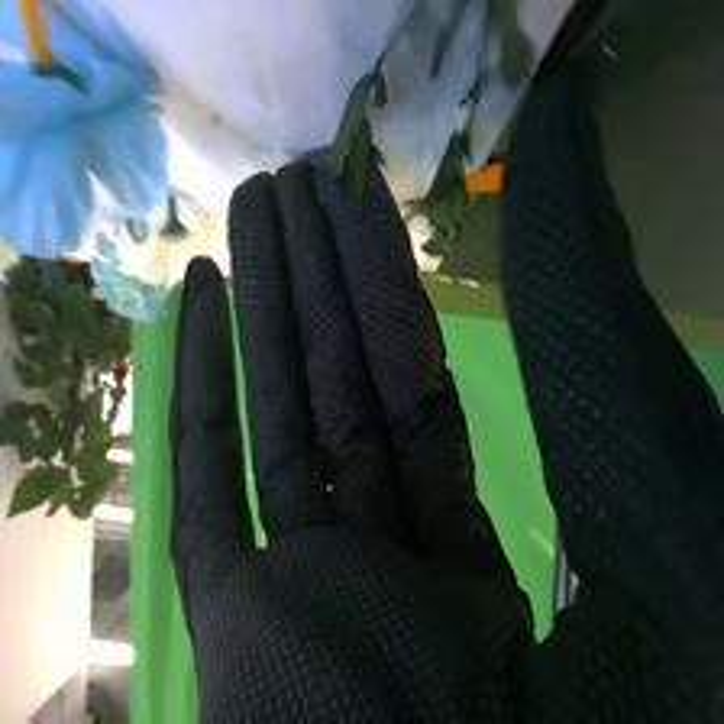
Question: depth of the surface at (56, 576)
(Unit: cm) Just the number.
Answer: 280.5

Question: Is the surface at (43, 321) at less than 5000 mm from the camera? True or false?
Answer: true

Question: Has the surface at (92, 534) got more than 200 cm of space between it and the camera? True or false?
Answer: true

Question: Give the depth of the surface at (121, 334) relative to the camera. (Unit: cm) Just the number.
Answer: 267.3

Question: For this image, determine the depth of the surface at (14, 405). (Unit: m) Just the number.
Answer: 2.360

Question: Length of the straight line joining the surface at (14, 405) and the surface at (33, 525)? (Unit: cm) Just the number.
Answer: 52.6

